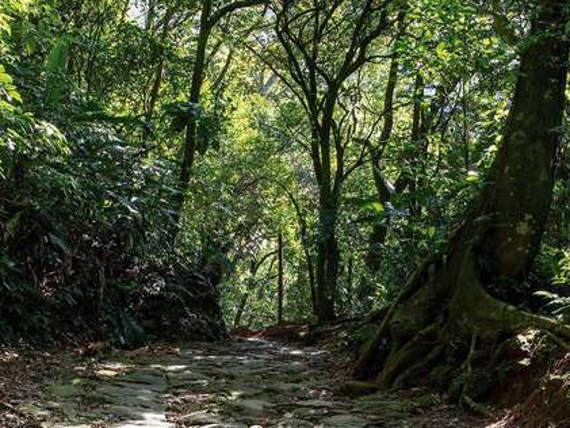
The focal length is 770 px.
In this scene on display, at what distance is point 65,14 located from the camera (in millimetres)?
16161

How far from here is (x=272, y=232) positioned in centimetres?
2590

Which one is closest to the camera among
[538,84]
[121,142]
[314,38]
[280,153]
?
[538,84]

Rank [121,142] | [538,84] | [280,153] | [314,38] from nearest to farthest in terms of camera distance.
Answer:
[538,84], [121,142], [314,38], [280,153]

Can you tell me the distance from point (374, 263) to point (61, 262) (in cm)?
722

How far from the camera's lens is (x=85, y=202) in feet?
37.4

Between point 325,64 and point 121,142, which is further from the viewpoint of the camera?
point 325,64

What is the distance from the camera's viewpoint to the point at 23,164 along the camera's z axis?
407 inches

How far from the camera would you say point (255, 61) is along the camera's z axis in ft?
75.5

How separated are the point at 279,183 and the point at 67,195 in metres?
12.0

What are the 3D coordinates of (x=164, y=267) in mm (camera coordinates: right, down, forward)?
(-2222, 986, 14157)

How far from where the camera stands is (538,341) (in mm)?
6454

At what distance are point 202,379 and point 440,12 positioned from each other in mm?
5248

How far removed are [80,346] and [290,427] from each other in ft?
17.6

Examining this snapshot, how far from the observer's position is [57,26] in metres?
13.8

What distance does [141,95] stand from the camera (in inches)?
782

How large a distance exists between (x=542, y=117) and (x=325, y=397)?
3600 millimetres

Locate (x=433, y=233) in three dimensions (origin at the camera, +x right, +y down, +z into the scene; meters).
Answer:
(2.17, 0.29, 11.26)

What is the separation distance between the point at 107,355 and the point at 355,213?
8.49 metres

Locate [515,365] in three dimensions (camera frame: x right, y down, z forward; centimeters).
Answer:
(193, 127, 648)

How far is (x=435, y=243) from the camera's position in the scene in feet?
37.8

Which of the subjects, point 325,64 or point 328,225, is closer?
point 328,225
